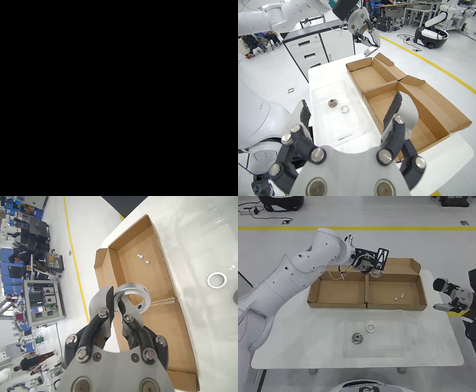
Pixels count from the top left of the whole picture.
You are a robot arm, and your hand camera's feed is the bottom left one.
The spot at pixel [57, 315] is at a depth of 8.5 feet.
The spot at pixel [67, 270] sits 8.0 feet from the camera.
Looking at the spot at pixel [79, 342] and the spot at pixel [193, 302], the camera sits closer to the spot at pixel [79, 342].
